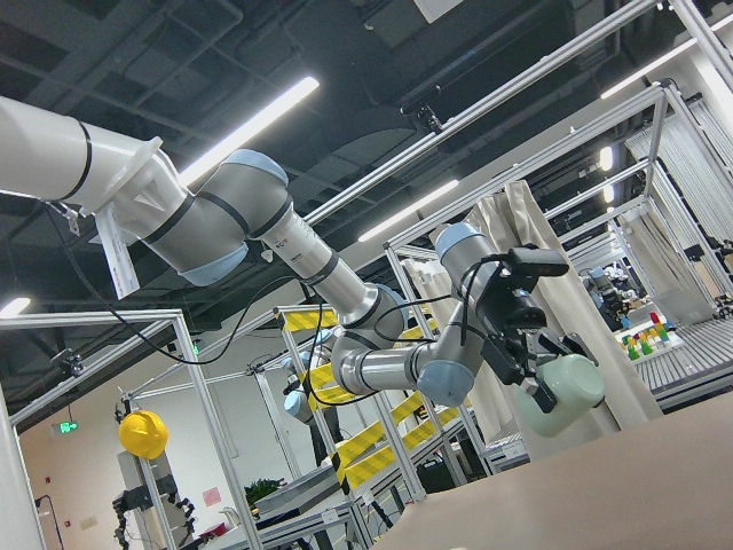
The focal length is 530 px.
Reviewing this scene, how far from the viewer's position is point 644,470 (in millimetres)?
951

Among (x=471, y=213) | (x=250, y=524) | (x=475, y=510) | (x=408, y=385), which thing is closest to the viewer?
(x=408, y=385)

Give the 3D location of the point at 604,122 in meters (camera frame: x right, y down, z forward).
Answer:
(0.847, -0.542, 1.897)

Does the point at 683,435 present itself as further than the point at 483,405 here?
No

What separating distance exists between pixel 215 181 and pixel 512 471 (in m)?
1.049

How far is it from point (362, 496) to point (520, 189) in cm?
147.8

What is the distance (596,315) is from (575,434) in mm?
417

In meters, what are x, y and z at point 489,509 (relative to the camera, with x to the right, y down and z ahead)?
(0.262, 0.508, 1.139)

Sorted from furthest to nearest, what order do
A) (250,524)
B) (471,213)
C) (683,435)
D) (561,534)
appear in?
1. (471,213)
2. (250,524)
3. (683,435)
4. (561,534)

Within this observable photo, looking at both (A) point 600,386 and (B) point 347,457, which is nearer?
(A) point 600,386

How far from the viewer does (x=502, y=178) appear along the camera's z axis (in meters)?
1.994

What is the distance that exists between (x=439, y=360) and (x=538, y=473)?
25.67 inches

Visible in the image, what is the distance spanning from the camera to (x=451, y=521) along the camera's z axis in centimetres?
117.5

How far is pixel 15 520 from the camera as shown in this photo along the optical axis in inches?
18.65

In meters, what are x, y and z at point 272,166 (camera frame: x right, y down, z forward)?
(-0.182, -0.203, 1.007)

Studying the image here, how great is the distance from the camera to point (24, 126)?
669 millimetres

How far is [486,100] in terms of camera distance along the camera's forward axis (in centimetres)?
144.1

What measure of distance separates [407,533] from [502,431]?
46.52 inches

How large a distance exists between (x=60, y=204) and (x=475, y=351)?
26.71 inches

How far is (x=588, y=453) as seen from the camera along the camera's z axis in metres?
1.246

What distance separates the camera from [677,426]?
1135 millimetres

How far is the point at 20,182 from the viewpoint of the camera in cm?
68.6

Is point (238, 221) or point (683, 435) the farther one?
point (683, 435)
